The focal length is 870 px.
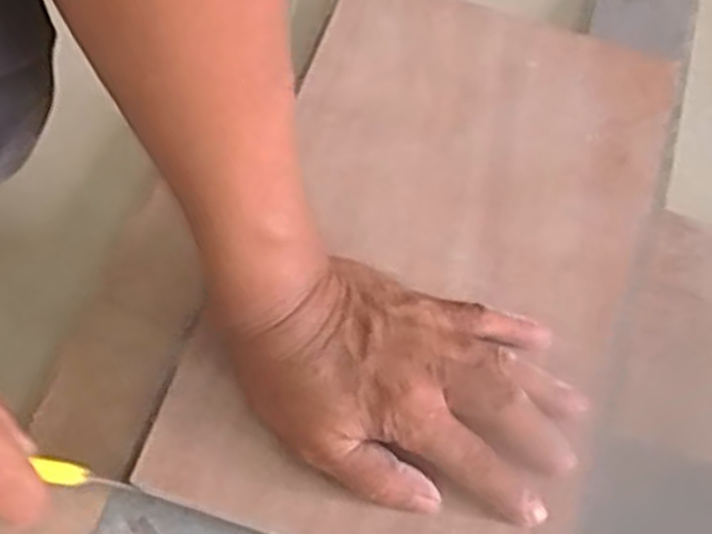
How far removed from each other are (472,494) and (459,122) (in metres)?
0.217

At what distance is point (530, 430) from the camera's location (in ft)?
1.286

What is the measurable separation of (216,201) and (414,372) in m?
0.120

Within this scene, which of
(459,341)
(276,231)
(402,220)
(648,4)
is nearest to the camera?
(276,231)

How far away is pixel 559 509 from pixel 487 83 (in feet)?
0.815

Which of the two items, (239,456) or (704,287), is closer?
(239,456)

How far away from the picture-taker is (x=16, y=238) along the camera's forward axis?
0.501 m

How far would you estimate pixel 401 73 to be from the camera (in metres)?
0.513

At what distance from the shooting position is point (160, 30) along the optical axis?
27.5cm

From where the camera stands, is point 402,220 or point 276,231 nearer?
point 276,231

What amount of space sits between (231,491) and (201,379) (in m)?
0.059

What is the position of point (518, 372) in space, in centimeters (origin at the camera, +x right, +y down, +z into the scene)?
(7.7, 5.0, 40.6)

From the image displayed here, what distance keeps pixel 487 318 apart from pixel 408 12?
21.3 cm

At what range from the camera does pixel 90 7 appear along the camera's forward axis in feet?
0.917

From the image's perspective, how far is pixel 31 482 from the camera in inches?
14.64

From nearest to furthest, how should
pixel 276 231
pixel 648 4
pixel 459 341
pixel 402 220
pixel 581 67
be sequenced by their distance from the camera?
pixel 276 231
pixel 459 341
pixel 402 220
pixel 581 67
pixel 648 4

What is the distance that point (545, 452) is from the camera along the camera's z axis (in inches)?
15.67

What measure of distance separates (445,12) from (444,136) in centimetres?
8.8

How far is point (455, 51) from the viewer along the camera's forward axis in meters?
0.520

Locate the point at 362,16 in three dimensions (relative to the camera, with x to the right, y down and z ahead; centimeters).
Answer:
(0.4, -14.9, 52.7)

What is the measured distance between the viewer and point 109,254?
0.496 metres

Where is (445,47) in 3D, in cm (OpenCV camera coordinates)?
(5.4, -13.0, 52.3)

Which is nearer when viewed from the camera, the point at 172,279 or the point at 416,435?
the point at 416,435
